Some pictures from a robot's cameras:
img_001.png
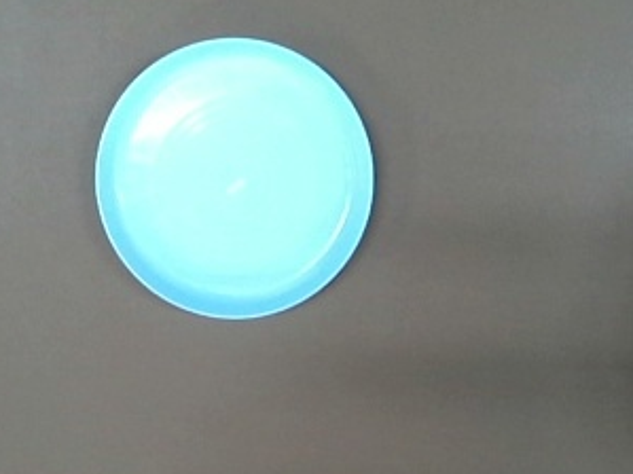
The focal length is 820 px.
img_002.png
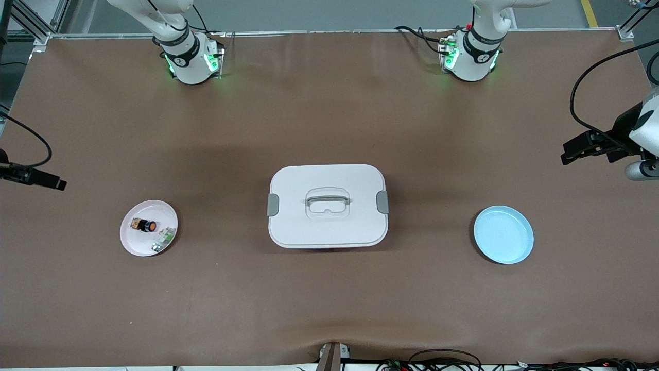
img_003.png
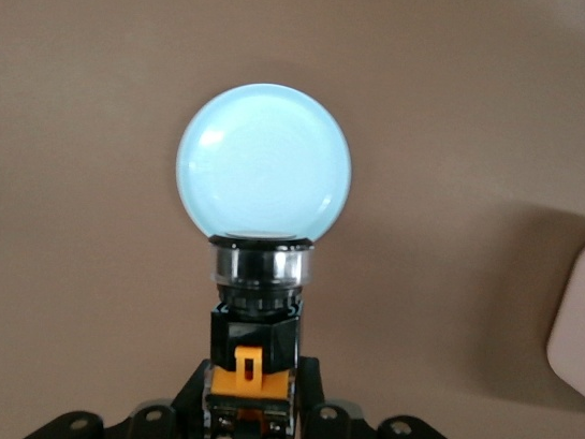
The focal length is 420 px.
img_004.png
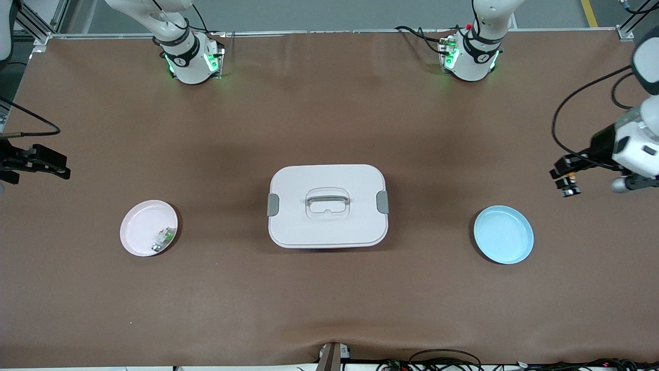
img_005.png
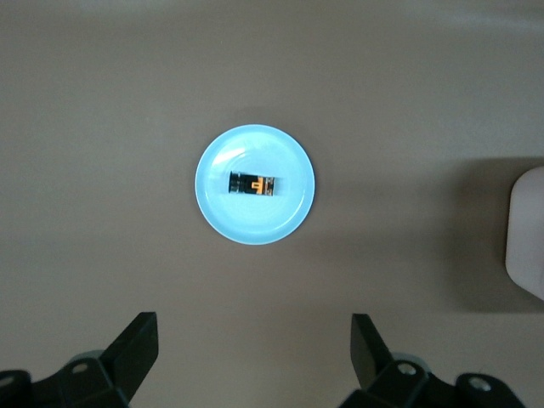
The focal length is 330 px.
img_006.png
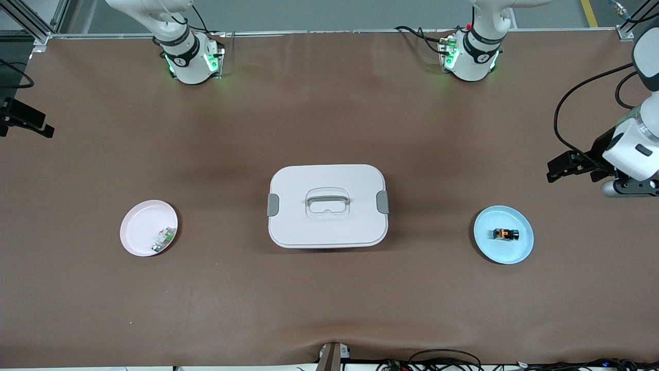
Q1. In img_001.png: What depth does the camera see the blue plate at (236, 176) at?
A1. 56.3 cm

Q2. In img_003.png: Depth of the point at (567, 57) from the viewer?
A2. 49.6 cm

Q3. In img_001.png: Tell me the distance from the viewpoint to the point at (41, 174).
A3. 56.2 cm

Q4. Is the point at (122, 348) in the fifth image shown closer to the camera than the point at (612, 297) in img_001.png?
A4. yep

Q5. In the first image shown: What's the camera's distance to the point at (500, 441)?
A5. 59.3 cm

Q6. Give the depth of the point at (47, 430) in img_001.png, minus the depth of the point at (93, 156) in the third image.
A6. 13.1 cm

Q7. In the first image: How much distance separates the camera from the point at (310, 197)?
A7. 56.6 cm

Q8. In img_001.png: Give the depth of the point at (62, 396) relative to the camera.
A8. 57.7 cm

